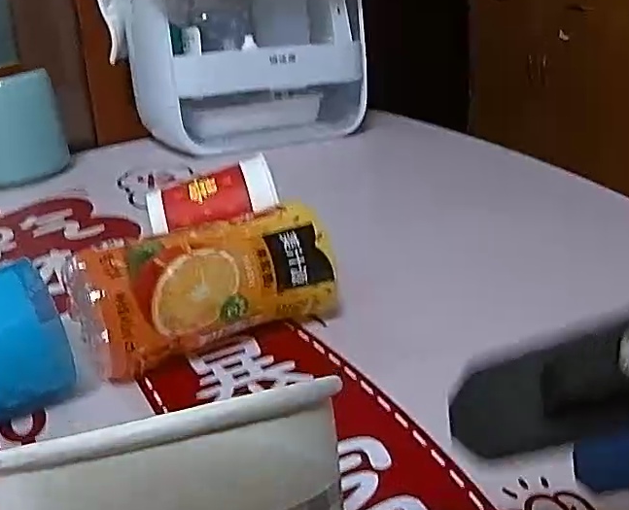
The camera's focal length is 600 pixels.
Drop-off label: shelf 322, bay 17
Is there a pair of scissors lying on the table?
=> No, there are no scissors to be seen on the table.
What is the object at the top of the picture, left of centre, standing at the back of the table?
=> A white storage box or appliance
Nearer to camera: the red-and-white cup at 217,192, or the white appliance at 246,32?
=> The red-and-white cup
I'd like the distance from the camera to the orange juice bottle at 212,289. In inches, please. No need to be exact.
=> Approx. 11 inches
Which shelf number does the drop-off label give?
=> Shelf 322
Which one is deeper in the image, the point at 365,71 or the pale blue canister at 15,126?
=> The point at 365,71
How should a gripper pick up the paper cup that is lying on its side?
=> Grip it lightly around its side so the thin wall doesn't get crushed.
